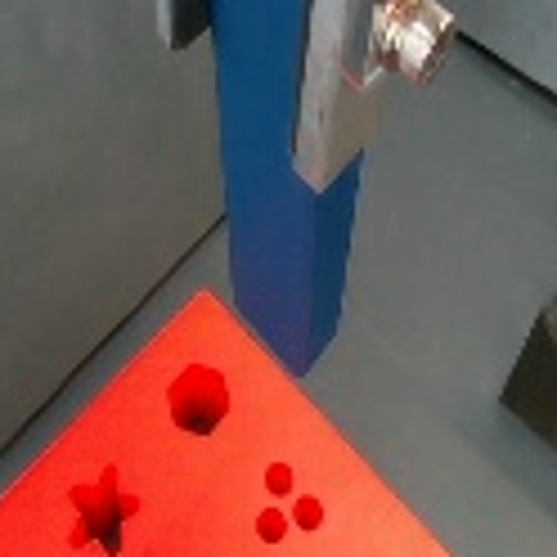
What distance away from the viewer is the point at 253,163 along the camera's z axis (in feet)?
0.580

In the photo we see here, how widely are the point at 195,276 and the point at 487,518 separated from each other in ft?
0.729

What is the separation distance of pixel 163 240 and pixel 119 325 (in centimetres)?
5.5

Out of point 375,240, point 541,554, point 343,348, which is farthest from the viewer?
point 375,240

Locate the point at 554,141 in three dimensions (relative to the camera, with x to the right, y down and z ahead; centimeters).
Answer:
(22.6, -8.5, 59.4)

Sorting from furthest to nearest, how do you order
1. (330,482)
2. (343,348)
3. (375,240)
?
1. (375,240)
2. (343,348)
3. (330,482)

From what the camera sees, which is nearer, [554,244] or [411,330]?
[411,330]

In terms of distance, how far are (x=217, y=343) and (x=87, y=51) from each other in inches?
6.70

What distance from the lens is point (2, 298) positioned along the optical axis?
1.384 ft

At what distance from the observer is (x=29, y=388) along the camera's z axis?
0.434 meters

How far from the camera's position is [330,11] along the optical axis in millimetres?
110

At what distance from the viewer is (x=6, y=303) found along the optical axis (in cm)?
42.4

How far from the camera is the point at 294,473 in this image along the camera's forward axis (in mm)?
387

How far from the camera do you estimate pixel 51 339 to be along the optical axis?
1.451ft

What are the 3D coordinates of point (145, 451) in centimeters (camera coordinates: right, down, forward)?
(-7.3, 7.1, 38.5)

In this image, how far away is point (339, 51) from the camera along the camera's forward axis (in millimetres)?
113

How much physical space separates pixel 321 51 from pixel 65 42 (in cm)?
36.6

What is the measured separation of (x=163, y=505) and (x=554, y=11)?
457 mm

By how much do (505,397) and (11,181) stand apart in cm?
33.1

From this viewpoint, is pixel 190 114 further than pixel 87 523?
Yes

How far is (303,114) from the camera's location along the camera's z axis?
129 mm

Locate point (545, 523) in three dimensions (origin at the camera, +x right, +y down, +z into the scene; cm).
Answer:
(15.8, 10.9, 44.2)

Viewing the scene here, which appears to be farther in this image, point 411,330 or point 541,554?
point 411,330
